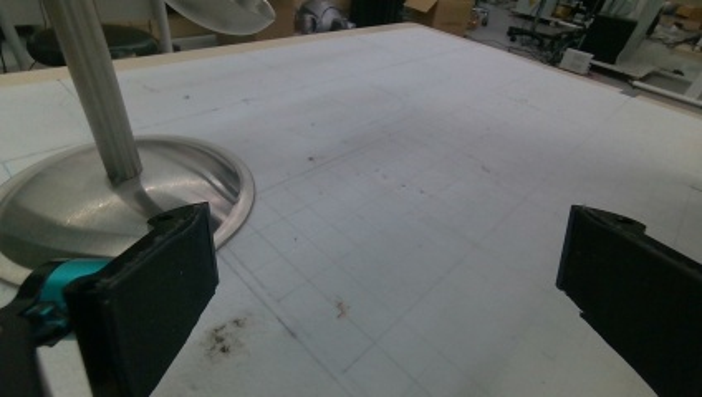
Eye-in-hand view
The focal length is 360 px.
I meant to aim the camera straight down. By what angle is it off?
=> roughly 53°
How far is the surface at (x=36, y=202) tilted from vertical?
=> roughly 86°
